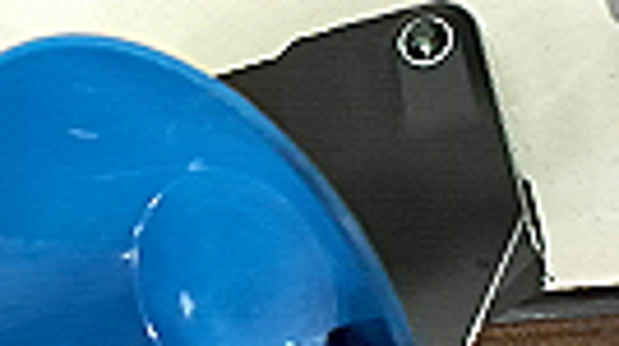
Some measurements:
Report the depth value at the bright blue bowl @ (145, 232). approx. 18.4 cm
Guess how far the spot at (154, 246) is from the lens. approx. 18.2 cm
Report the depth value at the spot at (43, 205). approx. 17.0 cm
Range to the spot at (163, 168)? approx. 17.1 cm
From the camera's viewpoint, is the spot at (173, 320) closer in than the spot at (367, 311)? nope
